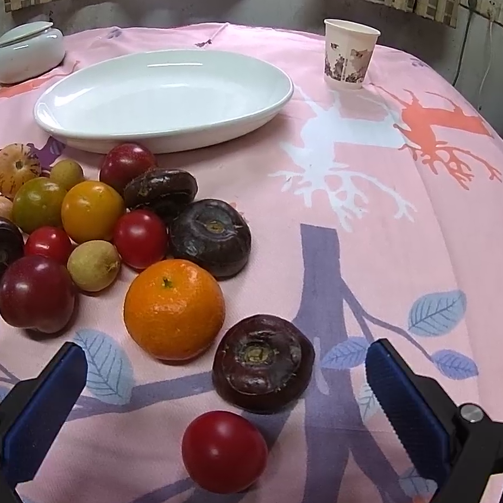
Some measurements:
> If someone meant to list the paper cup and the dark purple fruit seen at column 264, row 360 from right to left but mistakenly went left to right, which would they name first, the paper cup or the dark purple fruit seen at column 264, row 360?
the dark purple fruit
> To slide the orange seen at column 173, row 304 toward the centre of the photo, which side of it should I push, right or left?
left
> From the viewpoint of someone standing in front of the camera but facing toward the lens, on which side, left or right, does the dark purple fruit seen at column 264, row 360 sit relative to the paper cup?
right
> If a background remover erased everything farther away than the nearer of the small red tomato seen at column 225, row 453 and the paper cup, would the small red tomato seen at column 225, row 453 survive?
yes
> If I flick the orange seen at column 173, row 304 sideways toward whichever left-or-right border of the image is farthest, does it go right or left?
right
